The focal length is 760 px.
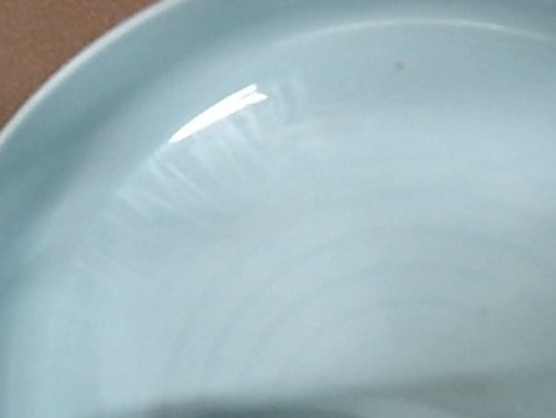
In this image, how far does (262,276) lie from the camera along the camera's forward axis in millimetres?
142

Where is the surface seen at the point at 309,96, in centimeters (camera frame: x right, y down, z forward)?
(0.6, -1.9, 13.1)

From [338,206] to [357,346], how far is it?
0.090 ft

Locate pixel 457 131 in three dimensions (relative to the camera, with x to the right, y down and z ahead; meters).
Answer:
(0.031, -0.013, 0.128)

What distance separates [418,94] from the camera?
0.127 metres

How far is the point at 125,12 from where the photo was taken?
0.472ft

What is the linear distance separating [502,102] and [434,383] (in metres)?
0.054

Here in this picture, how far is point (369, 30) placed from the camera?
0.124m

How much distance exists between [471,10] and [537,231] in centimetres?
4.0

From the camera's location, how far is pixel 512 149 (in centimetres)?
12.7

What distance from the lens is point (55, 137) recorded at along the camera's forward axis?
0.442 feet

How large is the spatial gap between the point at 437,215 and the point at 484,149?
0.047 feet

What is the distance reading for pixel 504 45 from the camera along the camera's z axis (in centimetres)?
12.1

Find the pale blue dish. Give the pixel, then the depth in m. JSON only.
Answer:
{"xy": [424, 143], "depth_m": 0.130}

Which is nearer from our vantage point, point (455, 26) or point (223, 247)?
point (455, 26)

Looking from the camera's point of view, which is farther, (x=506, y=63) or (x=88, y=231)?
(x=88, y=231)

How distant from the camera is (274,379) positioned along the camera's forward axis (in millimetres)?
146
